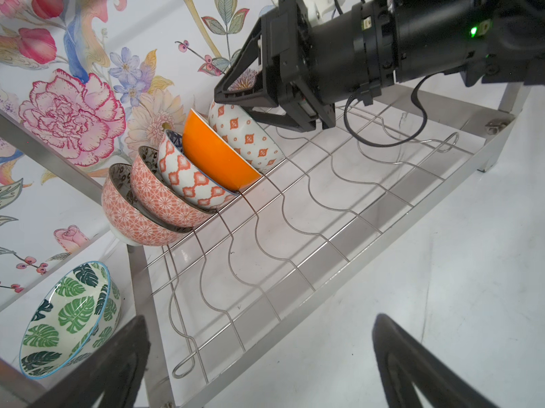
Q1. OK, so which way does the orange bowl at 216,154 need to be slid to line up with the gripper, left or right in this view?
A1. right

Q2. If the goal is to move the gripper away from the lattice-patterned bowl at 188,177, is the correct sideways direction left or right?
A2. right

Q3. Would the gripper's straight-line trajectory pass within 20 mm of the diamond-patterned bowl at 249,137?
A3. no

